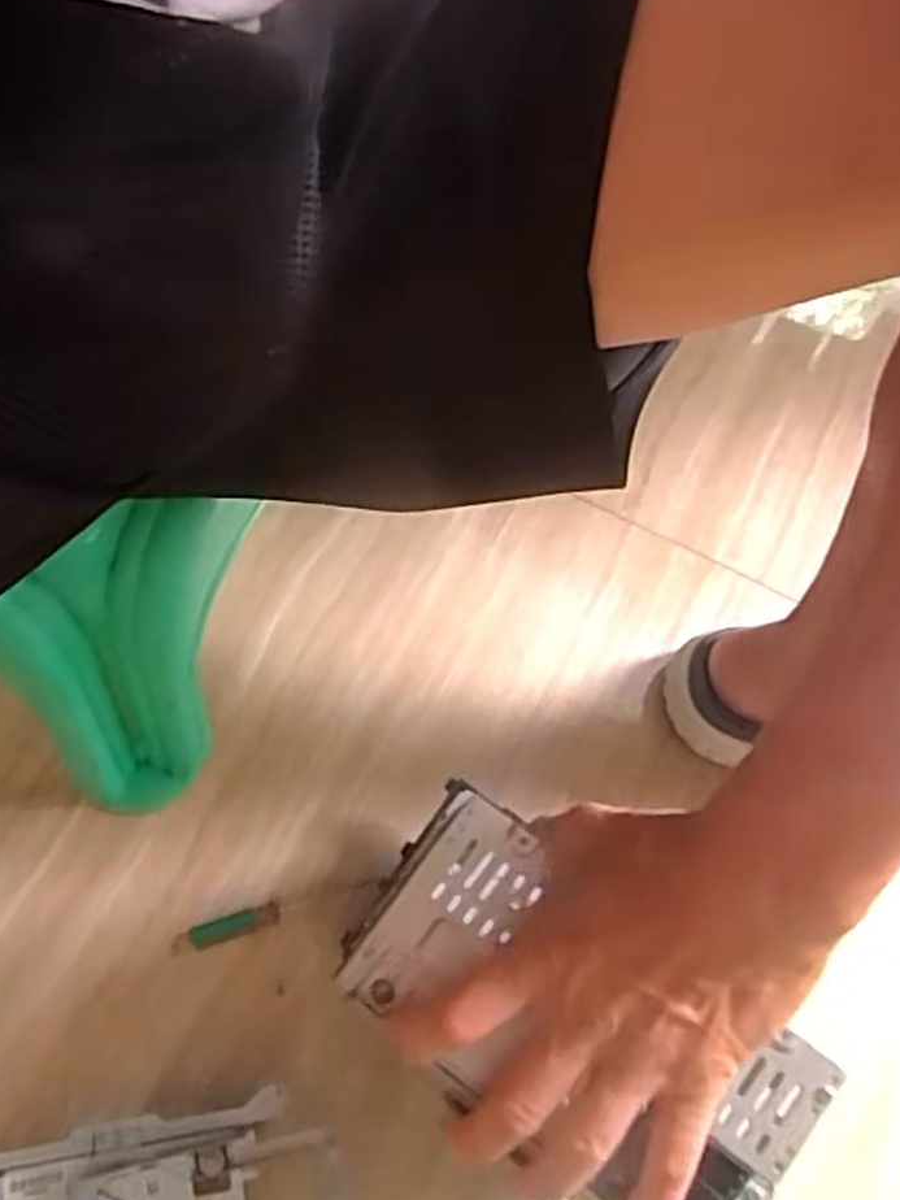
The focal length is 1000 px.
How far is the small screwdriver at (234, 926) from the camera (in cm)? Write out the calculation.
Edge pixels: (172, 946), (282, 911)
Actual span across the line of sight ≈ 6.7 cm
Span in the image = sqrt((282 - 172)^2 + (946 - 911)^2) = 115 px
Distance = focal length * actual span / span in the image = 1000 * 6.7 / 115 = 58.3 cm
